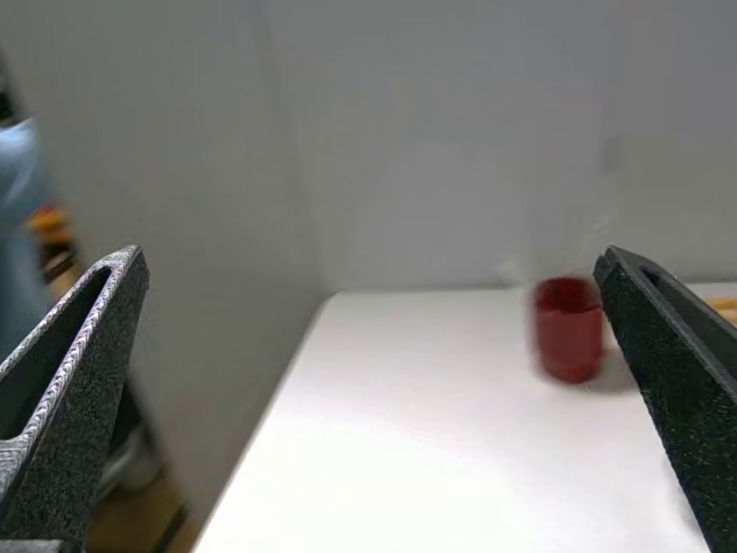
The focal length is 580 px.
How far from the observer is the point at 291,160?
2.621 ft

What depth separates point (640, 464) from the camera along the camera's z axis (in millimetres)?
513

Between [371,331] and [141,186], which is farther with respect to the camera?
[141,186]

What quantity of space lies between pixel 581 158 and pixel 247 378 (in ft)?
2.14

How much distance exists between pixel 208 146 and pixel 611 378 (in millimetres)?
594

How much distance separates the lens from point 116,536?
150.9 cm

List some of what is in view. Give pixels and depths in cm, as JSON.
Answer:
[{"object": "cup", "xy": [567, 327], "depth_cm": 58.5}]

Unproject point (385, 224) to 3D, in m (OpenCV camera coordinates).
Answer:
(0.022, -0.073, 0.817)

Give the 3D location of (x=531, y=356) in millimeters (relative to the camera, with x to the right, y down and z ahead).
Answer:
(182, 90, 665)

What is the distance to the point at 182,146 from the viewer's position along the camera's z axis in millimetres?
822

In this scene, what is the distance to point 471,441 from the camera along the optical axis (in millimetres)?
567

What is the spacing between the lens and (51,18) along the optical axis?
76.7cm

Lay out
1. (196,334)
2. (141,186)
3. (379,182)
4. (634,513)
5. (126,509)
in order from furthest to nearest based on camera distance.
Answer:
(126,509)
(196,334)
(141,186)
(379,182)
(634,513)

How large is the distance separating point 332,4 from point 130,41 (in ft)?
0.94

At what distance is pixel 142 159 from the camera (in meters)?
0.85

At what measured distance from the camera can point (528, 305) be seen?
0.76 meters

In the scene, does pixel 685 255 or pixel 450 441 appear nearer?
pixel 450 441

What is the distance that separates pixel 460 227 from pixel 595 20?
0.29m
